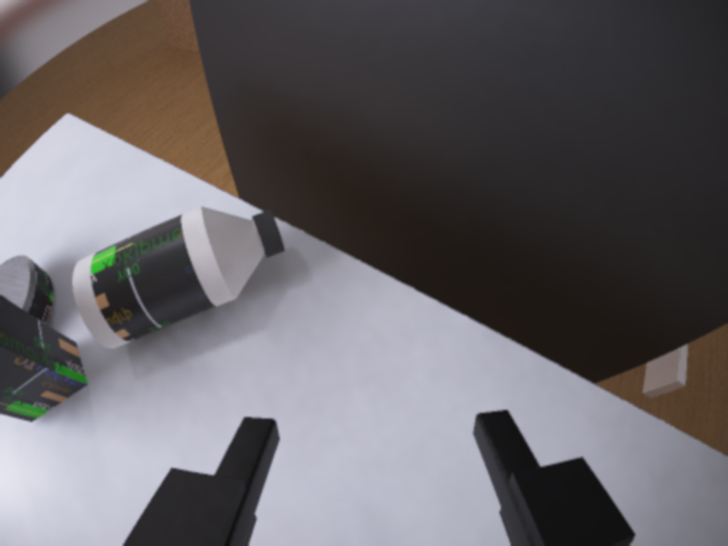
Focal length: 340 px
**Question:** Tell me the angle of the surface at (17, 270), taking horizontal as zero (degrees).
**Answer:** 0

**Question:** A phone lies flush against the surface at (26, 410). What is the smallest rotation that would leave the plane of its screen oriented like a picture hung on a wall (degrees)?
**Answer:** 0

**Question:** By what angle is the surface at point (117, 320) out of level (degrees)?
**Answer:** 62

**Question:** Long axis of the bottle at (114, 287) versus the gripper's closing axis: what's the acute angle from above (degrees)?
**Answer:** 26

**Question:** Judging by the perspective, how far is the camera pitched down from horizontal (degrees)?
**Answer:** 61

